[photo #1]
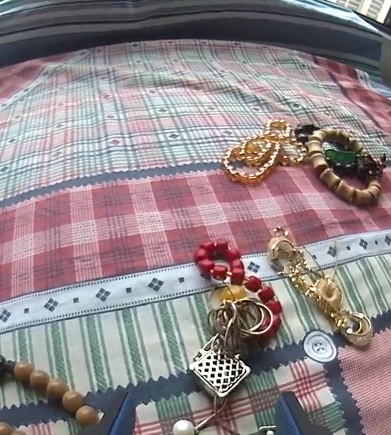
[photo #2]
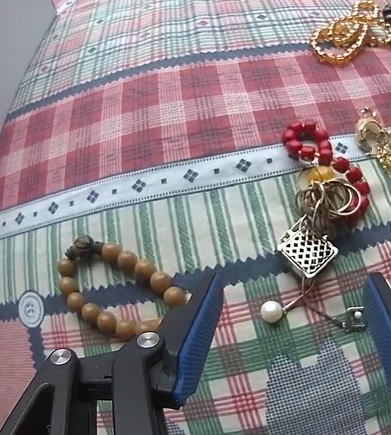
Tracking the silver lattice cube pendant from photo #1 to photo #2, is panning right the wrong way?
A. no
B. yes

A.

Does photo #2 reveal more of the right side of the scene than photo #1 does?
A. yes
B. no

B.

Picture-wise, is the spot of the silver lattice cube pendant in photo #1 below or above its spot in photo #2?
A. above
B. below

B.

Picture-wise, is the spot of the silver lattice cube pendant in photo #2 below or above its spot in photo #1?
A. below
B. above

B.

